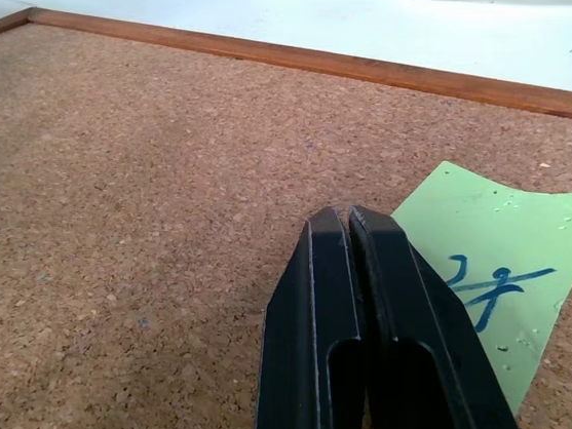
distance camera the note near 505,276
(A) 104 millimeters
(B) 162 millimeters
A
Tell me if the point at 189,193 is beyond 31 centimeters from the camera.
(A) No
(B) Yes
A
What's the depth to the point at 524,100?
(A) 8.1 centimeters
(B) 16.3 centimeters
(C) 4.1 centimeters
B
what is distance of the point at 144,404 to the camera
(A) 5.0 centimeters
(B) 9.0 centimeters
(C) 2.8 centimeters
B
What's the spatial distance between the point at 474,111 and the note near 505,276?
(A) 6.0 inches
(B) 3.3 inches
B
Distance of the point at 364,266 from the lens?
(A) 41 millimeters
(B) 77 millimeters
B
